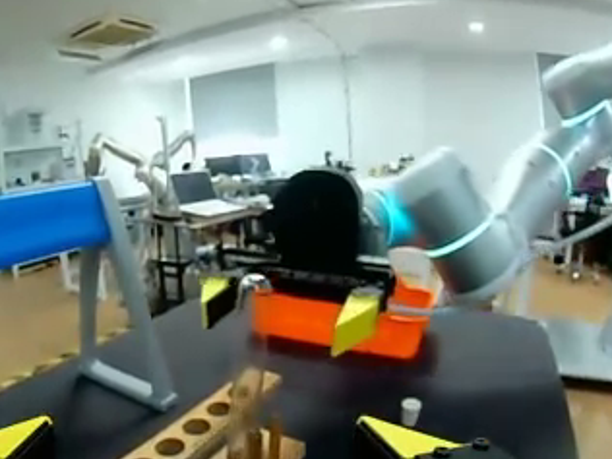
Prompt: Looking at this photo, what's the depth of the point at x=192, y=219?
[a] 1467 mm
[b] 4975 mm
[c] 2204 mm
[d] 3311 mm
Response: c

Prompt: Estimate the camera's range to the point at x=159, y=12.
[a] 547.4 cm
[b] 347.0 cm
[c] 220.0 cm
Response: b

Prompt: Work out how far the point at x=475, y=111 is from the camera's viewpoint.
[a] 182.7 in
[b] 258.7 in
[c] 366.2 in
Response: a

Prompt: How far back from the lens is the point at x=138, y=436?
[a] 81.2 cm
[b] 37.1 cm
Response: b

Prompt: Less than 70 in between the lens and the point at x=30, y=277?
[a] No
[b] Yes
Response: a

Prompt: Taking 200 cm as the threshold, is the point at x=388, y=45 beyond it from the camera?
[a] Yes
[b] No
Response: a

